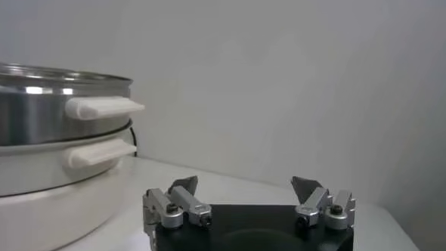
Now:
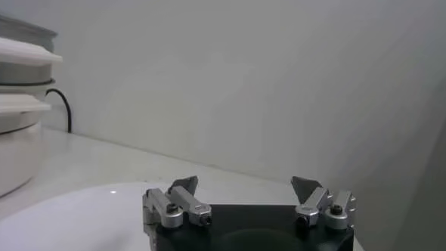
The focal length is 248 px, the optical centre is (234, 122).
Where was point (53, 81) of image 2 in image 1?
[131, 121]
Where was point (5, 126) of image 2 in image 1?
[102, 167]
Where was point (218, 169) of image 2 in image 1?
[272, 186]
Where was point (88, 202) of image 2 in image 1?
hidden
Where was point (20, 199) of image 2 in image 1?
[114, 226]
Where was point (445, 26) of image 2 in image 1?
out of view
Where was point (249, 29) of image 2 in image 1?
[295, 50]
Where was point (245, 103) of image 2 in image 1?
[296, 122]
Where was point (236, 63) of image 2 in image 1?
[284, 84]
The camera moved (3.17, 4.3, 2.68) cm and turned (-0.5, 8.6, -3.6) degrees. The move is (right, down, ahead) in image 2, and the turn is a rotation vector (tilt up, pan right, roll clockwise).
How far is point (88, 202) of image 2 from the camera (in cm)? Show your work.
Match in image 1: hidden, so can't triangulate
Estimated depth ≈ 32.1 cm
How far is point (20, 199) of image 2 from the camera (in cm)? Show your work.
Match in image 1: (114, 226)
Lens distortion: small
Corrected for the turn = (114, 226) rotated by (0.5, -8.6, 3.6) degrees = (58, 223)
Parallax in x = 58 - 20 = 38 px
Pixels from centre = 58 - 234 = -176 px
Depth = (focal length × move right - pixels from centre × move ahead) / parallax = (248 × 3.17 - (-176) × 2.68) / 38 = (786.16 - (-471.68)) / 38 = 1257.84 / 38 = 33.1 cm
